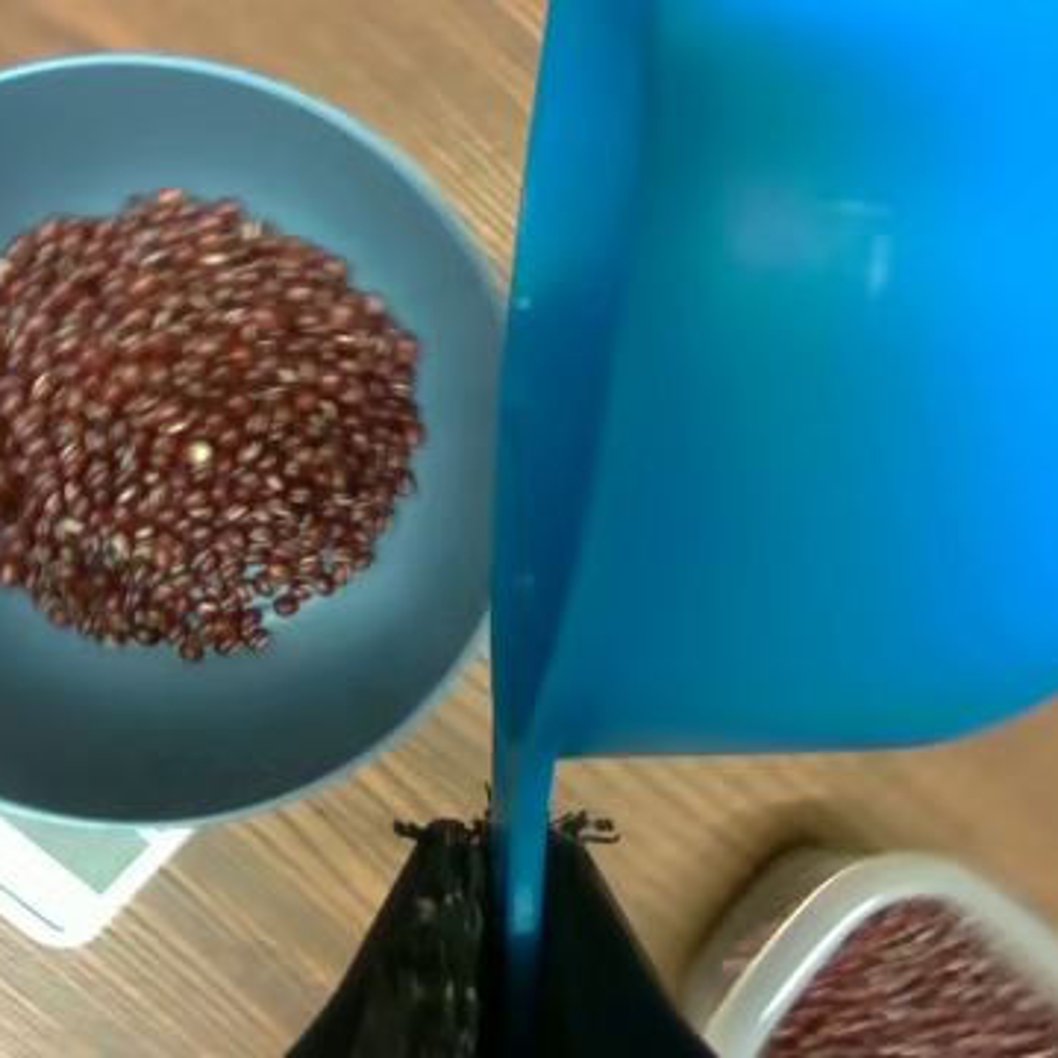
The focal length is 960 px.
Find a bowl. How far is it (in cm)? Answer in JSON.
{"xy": [127, 736], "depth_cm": 23.3}
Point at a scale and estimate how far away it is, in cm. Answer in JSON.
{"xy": [54, 877], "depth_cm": 28.1}
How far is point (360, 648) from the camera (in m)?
0.252
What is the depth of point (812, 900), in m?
0.277
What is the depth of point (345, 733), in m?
0.221
